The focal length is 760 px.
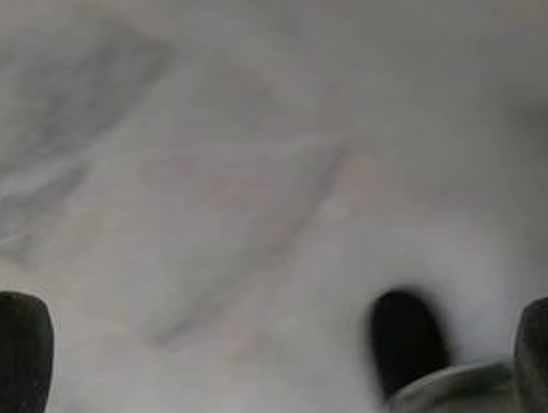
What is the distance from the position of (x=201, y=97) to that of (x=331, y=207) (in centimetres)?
15.2

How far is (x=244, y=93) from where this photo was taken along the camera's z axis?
2.228 ft

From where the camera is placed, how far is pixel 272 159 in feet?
2.21

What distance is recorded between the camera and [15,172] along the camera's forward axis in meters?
0.70

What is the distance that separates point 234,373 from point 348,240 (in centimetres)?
15.3

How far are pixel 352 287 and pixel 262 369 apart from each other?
106 mm

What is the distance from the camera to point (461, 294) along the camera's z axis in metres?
0.65

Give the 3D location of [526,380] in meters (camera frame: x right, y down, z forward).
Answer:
(0.033, 0.023, 0.098)

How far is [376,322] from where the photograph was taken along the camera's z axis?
64.2 cm

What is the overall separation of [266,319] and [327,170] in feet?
0.46

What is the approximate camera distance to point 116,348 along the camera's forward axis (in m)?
0.67

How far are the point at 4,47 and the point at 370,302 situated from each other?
419 mm

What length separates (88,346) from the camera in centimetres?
67.7

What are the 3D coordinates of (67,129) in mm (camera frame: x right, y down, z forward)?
(-190, -70, 695)

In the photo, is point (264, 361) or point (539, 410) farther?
point (264, 361)

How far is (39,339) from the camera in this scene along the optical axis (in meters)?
0.10

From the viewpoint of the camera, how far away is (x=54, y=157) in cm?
69.4

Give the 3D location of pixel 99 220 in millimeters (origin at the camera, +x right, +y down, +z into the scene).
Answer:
(-159, 13, 684)

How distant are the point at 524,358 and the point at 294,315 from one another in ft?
1.86
